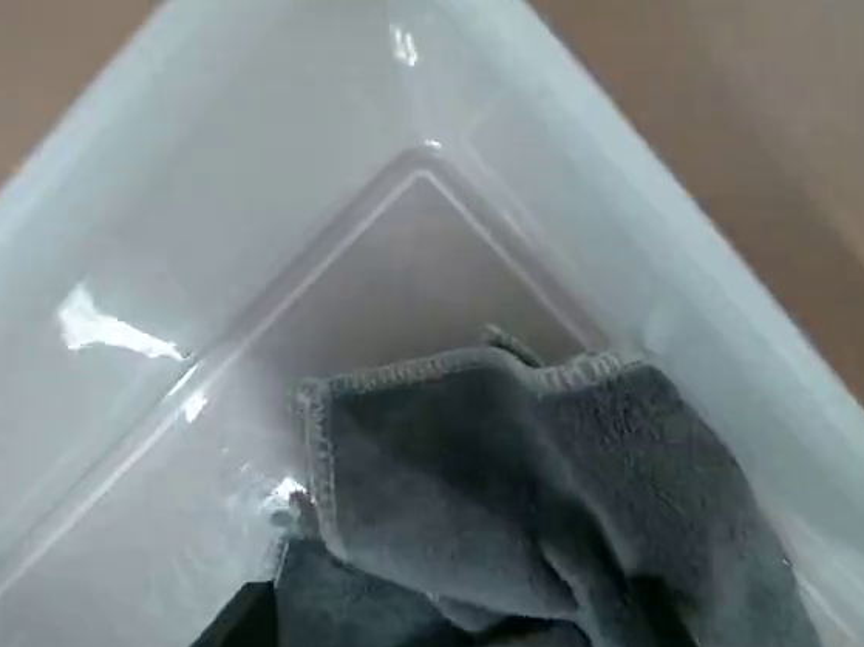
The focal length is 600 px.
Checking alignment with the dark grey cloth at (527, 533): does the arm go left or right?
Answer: Right.
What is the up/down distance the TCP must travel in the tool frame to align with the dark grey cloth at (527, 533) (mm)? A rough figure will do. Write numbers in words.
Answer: Up fourteen millimetres.
